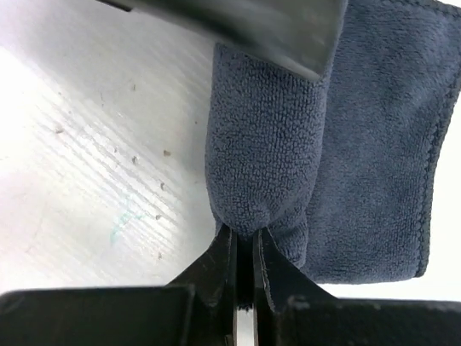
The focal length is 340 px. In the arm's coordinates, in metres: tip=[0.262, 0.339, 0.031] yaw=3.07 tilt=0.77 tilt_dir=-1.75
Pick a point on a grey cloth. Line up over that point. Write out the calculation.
Grey cloth: at (285, 181)
Spot straight below the gripper: (241, 221)
Gap right in the picture ≈ 0.013 m
Gap up in the picture ≈ 0.024 m
Picture right, in the arm's axes = (cos(yaw), sin(yaw)) = (cos(3.07), sin(3.07)) = (-0.997, 0.072)
Picture up, in the arm's axes = (-sin(yaw), cos(yaw)) = (-0.072, -0.997)
Move = gap right × picture right + gap up × picture up = 0.013 × (-0.997, 0.072) + 0.024 × (-0.072, -0.997) = (-0.015, -0.023) m
New position = tip + move = (0.262, 0.339) + (-0.015, -0.023) = (0.247, 0.316) m
Distance to move = √((-0.015)² + (-0.023)²) = 0.027 m
Lined up before moving (within 0.02 m)? 0.027 ≥ 0.02, so no
